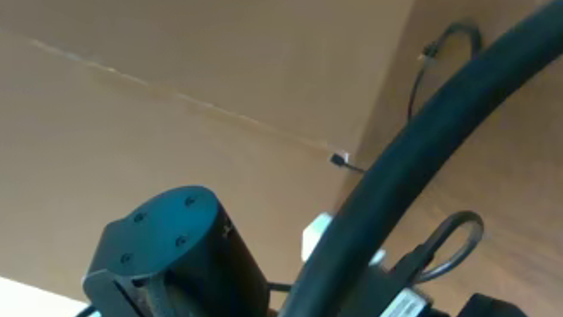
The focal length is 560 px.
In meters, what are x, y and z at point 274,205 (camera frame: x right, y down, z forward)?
(-0.013, 0.085, 1.002)

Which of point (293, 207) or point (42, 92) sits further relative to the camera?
point (293, 207)

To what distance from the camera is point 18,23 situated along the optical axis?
89.1cm

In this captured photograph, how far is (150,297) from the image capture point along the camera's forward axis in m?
0.23

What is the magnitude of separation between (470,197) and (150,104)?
0.56m

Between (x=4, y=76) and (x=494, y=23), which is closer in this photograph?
(x=494, y=23)

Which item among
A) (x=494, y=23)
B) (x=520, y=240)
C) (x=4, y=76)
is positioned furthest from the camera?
(x=4, y=76)

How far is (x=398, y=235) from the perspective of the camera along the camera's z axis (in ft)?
2.41

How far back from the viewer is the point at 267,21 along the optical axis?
3.109 ft

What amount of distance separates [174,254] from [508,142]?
442 mm

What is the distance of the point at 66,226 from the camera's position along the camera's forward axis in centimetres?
95.1

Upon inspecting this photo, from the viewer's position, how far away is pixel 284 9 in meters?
0.95

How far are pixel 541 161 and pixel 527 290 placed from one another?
0.389ft

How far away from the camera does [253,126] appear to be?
97.3 centimetres

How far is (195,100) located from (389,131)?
1.074 feet

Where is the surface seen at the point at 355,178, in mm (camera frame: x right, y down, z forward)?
(125, 34, 962)

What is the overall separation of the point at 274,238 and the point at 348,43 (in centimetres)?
36.6

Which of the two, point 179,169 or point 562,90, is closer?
point 562,90

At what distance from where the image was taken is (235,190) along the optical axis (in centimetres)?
98.7

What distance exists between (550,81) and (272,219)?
1.857ft

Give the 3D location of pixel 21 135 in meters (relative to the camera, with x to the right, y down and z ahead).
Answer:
(-0.438, -0.039, 0.919)

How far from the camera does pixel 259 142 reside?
0.98 meters

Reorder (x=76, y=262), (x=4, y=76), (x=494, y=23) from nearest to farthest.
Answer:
(x=494, y=23) → (x=4, y=76) → (x=76, y=262)
